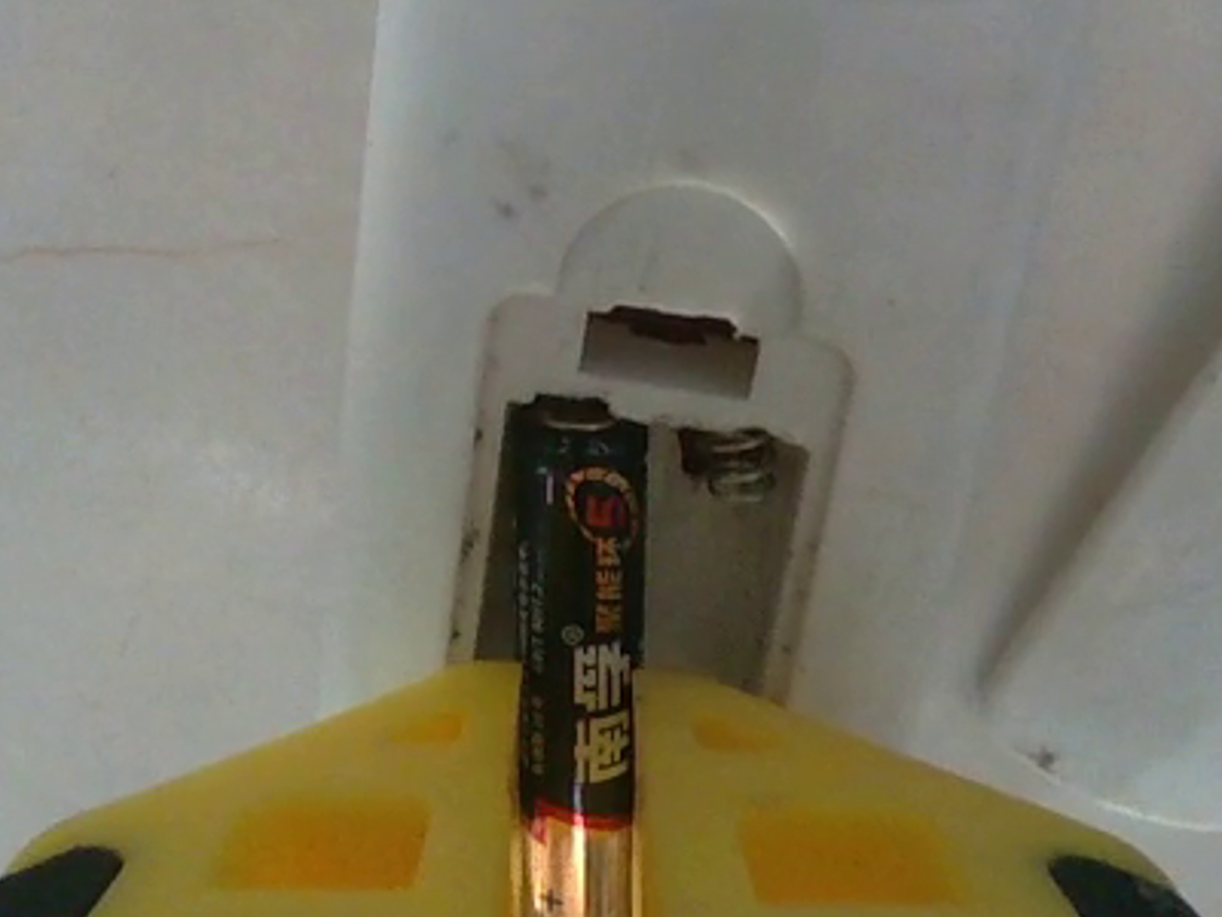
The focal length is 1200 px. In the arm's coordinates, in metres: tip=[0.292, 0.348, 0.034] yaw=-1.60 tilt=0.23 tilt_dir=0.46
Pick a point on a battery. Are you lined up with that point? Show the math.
Battery: pixel (581, 631)
Where the gripper would land: (582, 722)
Offset right in the picture: about 0.001 m
Offset up in the picture: about 0.012 m
Picture right, in the arm's axes = (cos(yaw), sin(yaw)) = (cos(-1.60), sin(-1.60)) = (-0.029, -1.000)
Picture up, in the arm's axes = (-sin(yaw), cos(yaw)) = (1.000, -0.029)
Move = offset right * picture right + offset up * picture up = 0.001 * (-0.029, -1.000) + 0.012 * (1.000, -0.029) = (0.012, -0.001) m
New position = tip + move = (0.292, 0.348) + (0.012, -0.001) = (0.304, 0.347) m
Distance to move = sqrt(0.012^2 + (-0.001)^2) = 0.012 m
Lined up (within 0.02 m)? 0.012 < 0.02, so yes
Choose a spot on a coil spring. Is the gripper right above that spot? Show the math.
Coil spring: pixel (731, 466)
Where the gripper would land: (582, 722)
Offset right in the picture: about 0.010 m
Offset up in the picture: about 0.022 m
Picture right, in the arm's axes = (cos(yaw), sin(yaw)) = (cos(-1.60), sin(-1.60)) = (-0.029, -1.000)
Picture up, in the arm's axes = (-sin(yaw), cos(yaw)) = (1.000, -0.029)
Move = offset right * picture right + offset up * picture up = 0.010 * (-0.029, -1.000) + 0.022 * (1.000, -0.029) = (0.022, -0.011) m
New position = tip + move = (0.292, 0.348) + (0.022, -0.011) = (0.314, 0.337) m
Distance to move = sqrt(0.022^2 + (-0.011)^2) = 0.025 m
Lined up (within 0.02 m)? 0.025 >= 0.02, so no
